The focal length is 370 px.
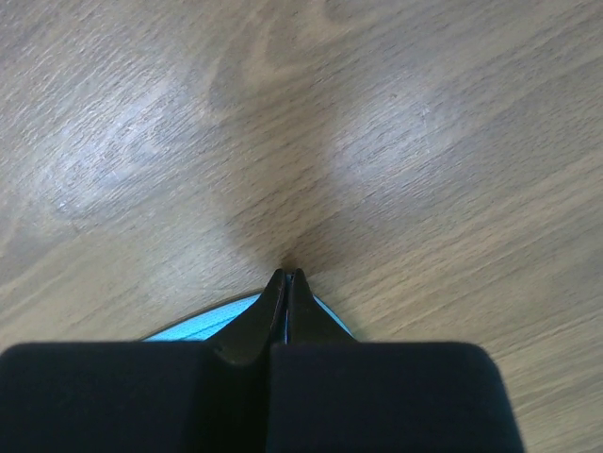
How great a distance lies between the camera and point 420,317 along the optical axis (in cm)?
16.7

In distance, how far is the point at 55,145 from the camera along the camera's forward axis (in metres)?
0.124

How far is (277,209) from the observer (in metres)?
0.139

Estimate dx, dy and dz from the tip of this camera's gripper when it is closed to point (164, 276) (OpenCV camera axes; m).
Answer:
(-0.051, 0.000, 0.002)

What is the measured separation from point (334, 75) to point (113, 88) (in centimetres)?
7.0

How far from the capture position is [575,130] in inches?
5.06

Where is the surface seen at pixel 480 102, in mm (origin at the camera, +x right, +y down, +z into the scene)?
(59, -42, 123)

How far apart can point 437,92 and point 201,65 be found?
0.251ft

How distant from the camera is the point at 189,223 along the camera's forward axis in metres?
0.140

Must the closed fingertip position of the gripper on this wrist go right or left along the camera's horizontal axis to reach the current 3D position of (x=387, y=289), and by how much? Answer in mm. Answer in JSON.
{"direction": "right", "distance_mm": 42}

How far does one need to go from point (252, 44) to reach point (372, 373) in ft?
0.352

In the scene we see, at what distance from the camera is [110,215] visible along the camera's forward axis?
0.449ft

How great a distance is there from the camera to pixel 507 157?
0.132 metres

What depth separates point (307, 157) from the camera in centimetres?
12.9

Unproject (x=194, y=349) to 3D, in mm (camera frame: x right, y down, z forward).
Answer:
(-11, 12, 36)

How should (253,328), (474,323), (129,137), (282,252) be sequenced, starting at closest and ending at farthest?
(253,328), (129,137), (282,252), (474,323)

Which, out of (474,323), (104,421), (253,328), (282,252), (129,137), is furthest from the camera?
(474,323)

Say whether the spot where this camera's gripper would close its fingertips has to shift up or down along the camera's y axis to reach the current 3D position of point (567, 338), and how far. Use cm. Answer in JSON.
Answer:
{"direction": "down", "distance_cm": 3.4}

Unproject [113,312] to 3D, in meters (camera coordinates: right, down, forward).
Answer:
(-0.082, 0.036, 0.159)

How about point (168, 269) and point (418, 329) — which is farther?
point (418, 329)

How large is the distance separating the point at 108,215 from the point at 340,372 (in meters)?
0.130

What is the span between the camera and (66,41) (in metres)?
0.109

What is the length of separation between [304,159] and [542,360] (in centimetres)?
16.0

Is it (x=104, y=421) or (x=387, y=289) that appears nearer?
(x=104, y=421)

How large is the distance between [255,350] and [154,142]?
85mm

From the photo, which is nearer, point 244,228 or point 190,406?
point 190,406

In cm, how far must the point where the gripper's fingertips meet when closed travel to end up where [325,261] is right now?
1.6
